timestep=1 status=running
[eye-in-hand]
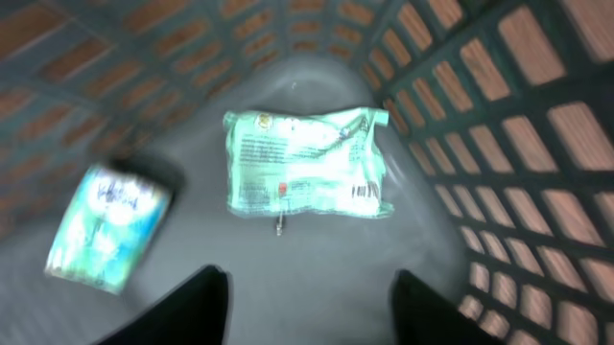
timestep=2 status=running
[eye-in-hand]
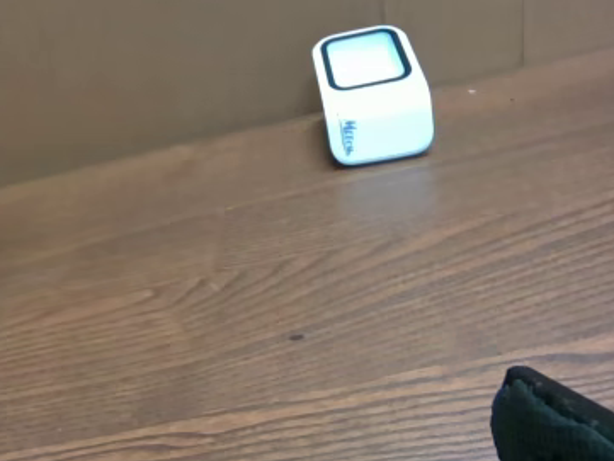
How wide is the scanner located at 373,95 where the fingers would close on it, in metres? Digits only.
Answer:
0.090
